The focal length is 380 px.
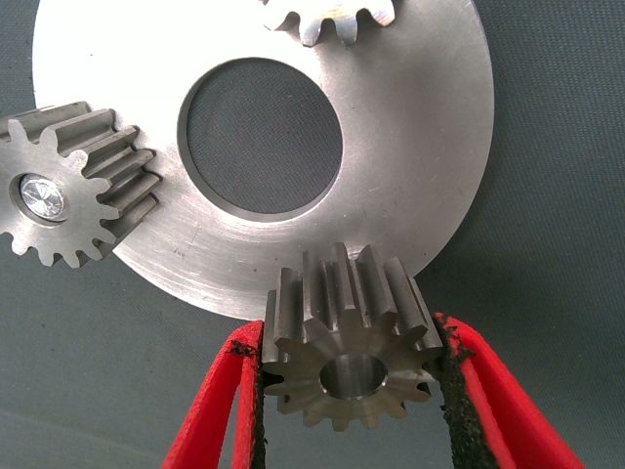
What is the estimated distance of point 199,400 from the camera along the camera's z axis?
68 mm

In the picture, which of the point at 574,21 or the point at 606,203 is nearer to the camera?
the point at 574,21

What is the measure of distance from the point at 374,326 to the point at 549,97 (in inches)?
3.45

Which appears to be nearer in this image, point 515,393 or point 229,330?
point 515,393

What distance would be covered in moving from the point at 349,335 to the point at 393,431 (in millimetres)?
130

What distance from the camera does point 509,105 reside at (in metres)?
0.111

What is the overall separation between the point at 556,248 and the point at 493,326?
3.9 cm

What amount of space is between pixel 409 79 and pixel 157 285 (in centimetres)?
11.2

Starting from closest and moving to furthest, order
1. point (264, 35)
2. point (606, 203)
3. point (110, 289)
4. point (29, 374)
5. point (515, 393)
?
point (515, 393), point (264, 35), point (606, 203), point (110, 289), point (29, 374)

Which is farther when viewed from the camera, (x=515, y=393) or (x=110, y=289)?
(x=110, y=289)

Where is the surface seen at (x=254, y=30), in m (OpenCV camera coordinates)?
(-0.017, -0.053, 0.099)

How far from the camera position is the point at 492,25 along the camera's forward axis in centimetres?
10.1

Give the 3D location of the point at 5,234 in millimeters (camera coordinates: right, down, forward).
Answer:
(-122, 2, 145)

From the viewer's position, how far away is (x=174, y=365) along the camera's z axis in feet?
0.558

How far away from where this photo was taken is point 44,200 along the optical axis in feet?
0.320

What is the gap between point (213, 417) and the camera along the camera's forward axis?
69mm

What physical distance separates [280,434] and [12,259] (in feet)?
0.470

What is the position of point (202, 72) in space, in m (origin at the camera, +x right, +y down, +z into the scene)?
(-0.033, -0.044, 0.105)

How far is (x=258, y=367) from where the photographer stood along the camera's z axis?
0.266 feet

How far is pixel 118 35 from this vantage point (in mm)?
101

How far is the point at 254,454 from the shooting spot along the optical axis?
0.207 ft

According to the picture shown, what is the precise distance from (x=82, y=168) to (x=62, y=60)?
39 millimetres

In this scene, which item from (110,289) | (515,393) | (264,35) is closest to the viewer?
(515,393)
